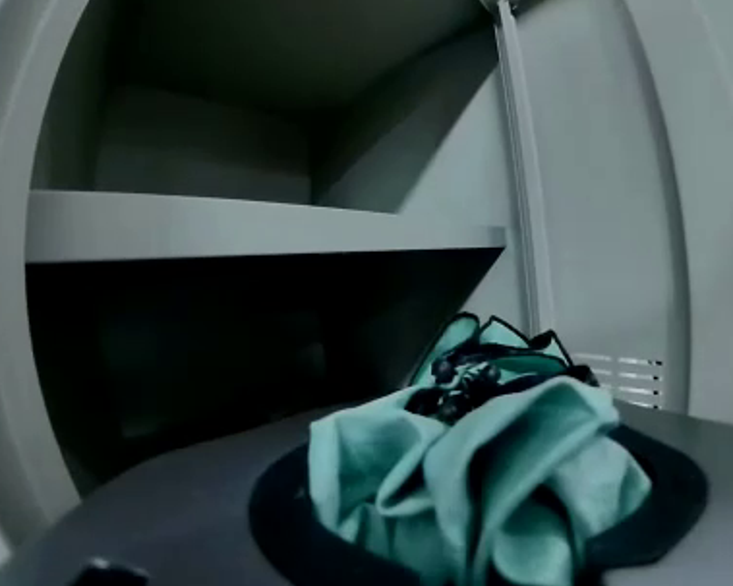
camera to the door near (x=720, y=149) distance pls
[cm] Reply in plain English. The door near (x=720, y=149) appears at a camera distance of 6.5 cm.
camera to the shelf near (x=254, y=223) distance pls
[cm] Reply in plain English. The shelf near (x=254, y=223) appears at a camera distance of 11.0 cm.
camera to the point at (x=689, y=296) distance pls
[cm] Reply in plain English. The point at (x=689, y=296) appears at a camera distance of 9.8 cm.
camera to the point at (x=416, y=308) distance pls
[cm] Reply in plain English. The point at (x=416, y=308) appears at a camera distance of 34.2 cm.
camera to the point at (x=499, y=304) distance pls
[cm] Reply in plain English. The point at (x=499, y=304) appears at a camera distance of 24.9 cm.
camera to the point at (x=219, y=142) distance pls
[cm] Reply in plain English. The point at (x=219, y=142) appears at a camera distance of 41.1 cm.
